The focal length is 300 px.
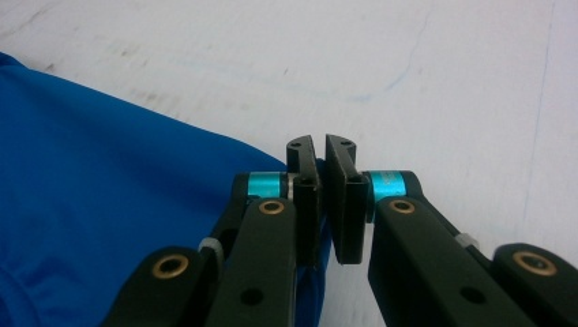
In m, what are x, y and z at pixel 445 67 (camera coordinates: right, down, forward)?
(0.096, -0.058, 0.180)

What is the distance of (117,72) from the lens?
0.243m

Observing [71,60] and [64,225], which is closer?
[64,225]

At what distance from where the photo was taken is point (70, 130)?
0.202m

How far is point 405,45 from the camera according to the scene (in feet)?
0.644

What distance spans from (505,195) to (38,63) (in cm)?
37.8

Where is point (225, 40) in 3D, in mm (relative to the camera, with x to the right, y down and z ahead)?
(-51, -99, 238)

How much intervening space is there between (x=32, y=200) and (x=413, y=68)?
24.9 centimetres

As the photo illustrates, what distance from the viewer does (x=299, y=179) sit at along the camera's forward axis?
0.297ft

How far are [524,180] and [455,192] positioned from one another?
31 mm

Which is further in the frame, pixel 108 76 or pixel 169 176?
pixel 108 76

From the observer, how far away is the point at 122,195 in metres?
0.175

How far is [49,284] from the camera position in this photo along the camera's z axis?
15.0 cm

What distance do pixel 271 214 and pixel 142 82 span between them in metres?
0.207

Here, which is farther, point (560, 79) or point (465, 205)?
point (560, 79)

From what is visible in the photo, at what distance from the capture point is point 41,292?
14.7cm

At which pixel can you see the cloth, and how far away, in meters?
(102, 190), 0.178 meters

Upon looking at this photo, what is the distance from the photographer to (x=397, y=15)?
0.704ft
